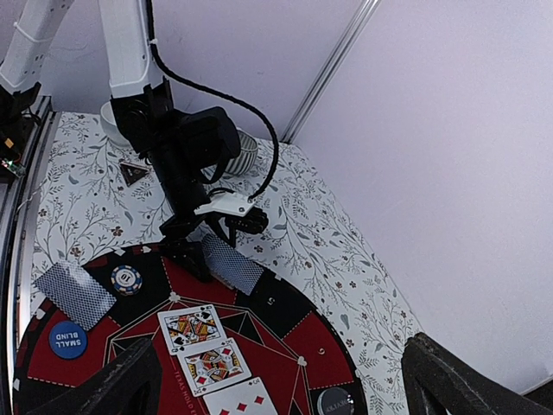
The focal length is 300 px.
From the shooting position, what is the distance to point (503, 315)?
0.430m

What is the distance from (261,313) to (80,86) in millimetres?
655

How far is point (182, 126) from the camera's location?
340 millimetres

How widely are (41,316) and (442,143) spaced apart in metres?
0.760

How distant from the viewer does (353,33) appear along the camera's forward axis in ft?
2.424

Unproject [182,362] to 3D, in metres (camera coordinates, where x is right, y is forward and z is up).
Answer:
(-0.117, 0.314, -0.193)

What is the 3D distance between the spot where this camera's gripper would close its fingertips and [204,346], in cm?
30.0

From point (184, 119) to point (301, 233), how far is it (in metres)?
0.362

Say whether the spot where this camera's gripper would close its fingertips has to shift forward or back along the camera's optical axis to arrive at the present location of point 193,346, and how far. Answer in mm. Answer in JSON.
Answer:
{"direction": "forward", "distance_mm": 246}

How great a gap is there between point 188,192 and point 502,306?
0.599 meters

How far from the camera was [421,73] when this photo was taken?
1.951ft

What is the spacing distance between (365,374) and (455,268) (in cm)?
29.2

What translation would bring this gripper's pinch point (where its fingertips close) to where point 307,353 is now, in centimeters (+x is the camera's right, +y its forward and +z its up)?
(4.3, 31.5, -17.2)

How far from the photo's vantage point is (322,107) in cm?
86.2

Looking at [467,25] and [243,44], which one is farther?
[243,44]

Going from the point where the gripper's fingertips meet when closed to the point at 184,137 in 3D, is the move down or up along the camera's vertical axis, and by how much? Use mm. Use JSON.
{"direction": "up", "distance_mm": 136}

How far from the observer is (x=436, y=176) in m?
0.576

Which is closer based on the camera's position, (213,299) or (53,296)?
(53,296)

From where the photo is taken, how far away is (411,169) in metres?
0.626

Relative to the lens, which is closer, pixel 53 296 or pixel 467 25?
pixel 53 296

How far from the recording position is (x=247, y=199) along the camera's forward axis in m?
0.391

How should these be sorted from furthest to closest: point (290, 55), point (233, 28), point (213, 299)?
1. point (290, 55)
2. point (233, 28)
3. point (213, 299)

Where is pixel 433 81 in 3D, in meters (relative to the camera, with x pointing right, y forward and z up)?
(0.357, 0.572, 0.284)

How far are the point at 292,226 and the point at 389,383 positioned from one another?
0.373m

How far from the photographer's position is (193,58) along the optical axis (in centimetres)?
65.6

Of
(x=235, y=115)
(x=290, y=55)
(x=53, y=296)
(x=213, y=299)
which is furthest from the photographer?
(x=235, y=115)

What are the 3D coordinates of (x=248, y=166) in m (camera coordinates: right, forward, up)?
(-0.065, 0.641, 0.085)
